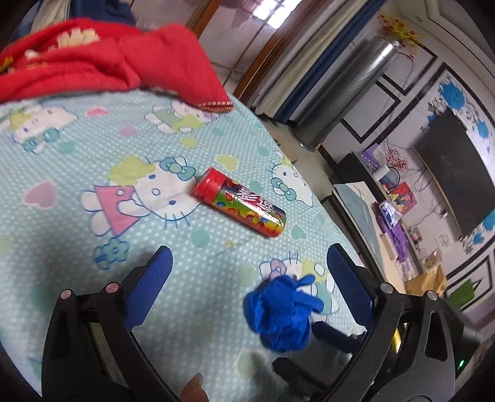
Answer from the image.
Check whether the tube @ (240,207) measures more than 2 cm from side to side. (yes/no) yes
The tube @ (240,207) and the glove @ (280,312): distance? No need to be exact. about 10 cm
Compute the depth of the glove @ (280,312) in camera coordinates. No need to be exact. about 14 cm
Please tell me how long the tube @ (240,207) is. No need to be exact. about 10 cm
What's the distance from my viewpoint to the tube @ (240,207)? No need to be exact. about 18 cm
